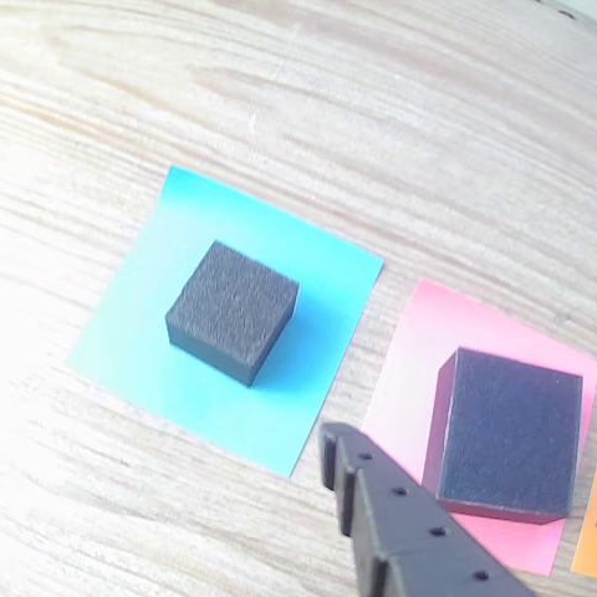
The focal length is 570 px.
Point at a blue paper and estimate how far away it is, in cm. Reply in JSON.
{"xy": [261, 422], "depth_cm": 30.3}
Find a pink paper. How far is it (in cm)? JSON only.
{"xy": [442, 322], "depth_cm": 33.0}
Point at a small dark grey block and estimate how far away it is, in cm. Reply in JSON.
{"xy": [234, 286], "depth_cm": 29.9}
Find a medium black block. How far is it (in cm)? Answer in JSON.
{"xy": [527, 409], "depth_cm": 27.4}
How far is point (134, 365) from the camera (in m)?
0.314
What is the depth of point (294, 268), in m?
0.341
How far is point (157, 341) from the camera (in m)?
0.320
